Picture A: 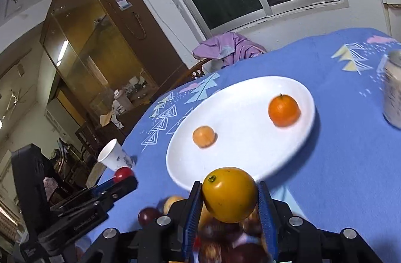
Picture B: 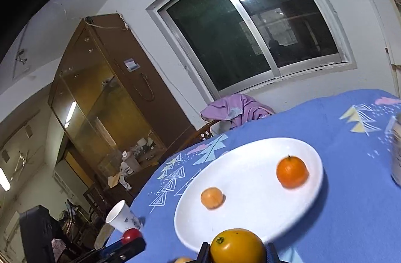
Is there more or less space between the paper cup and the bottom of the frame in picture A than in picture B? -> More
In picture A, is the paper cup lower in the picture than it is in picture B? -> No
